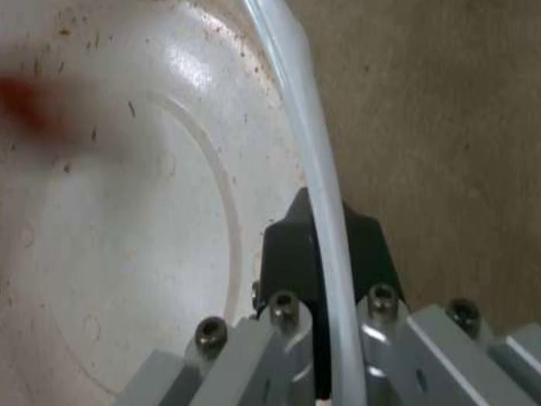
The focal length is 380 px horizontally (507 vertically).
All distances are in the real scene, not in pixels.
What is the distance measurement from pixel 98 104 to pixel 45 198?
0.05 m

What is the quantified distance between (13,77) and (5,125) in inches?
0.81

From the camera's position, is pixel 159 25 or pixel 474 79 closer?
pixel 159 25

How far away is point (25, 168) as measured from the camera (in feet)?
0.69

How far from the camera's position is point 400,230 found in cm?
75.1

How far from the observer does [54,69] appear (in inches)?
7.79

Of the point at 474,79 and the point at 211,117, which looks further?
the point at 474,79

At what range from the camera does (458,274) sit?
692 millimetres

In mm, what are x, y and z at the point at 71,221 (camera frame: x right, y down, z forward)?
(-108, 7, 209)

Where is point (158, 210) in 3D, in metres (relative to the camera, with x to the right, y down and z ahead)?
(-0.057, 0.003, 0.196)

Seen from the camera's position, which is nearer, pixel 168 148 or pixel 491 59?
pixel 168 148

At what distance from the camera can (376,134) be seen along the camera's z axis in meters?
0.78

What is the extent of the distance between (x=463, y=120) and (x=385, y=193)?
184mm

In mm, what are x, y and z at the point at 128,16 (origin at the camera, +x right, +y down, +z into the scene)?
(-69, -68, 183)

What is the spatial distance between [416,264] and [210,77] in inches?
25.82

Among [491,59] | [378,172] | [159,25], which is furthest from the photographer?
[378,172]

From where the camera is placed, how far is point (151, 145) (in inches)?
7.68

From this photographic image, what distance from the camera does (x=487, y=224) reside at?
64.8 centimetres

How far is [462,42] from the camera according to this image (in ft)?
2.09

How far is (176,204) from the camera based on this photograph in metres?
0.19

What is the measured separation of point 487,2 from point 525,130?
17.2cm

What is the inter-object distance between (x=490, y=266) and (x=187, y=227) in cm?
64.0

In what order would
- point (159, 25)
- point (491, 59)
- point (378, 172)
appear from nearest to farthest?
point (159, 25), point (491, 59), point (378, 172)
